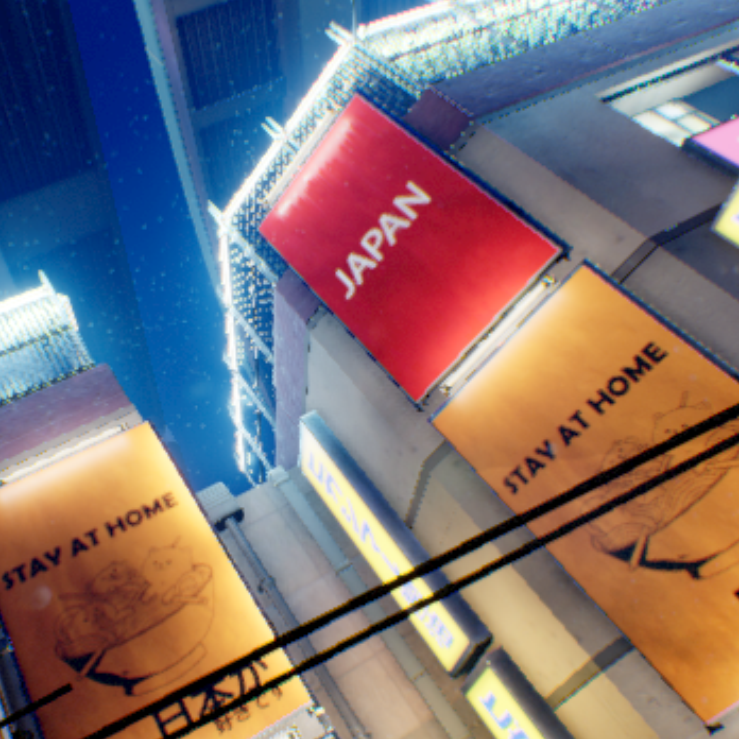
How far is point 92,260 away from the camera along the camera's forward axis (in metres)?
24.4

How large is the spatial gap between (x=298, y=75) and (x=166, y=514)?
57.5 ft

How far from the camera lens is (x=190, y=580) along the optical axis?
25.3ft

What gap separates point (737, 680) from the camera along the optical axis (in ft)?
23.4

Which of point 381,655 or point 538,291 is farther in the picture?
point 381,655

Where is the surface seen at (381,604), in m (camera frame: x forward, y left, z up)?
(11.69, -0.13, -4.07)

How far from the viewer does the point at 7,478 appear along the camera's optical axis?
8.36 metres

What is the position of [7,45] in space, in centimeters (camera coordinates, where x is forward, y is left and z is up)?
(1807, 1015, 904)

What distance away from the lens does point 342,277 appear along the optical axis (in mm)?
10383

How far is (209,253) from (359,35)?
17.6 metres

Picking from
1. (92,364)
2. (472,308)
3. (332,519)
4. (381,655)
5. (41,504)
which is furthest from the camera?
(332,519)

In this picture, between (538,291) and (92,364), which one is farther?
(92,364)

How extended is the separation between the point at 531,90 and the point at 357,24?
42.7 feet

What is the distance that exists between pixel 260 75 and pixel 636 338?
1805cm

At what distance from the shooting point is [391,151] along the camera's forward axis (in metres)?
10.4

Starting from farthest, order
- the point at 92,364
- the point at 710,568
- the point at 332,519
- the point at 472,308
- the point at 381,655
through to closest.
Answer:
the point at 332,519 > the point at 381,655 > the point at 92,364 > the point at 472,308 > the point at 710,568

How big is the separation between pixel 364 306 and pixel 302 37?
13894mm

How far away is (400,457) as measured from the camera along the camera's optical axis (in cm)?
991

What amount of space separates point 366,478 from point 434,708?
12.1 feet

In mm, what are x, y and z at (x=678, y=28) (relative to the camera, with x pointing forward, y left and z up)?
(12148, -4737, 5358)

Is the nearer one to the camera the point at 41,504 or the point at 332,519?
the point at 41,504

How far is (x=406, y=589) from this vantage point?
10889 millimetres

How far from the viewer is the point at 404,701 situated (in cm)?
1070
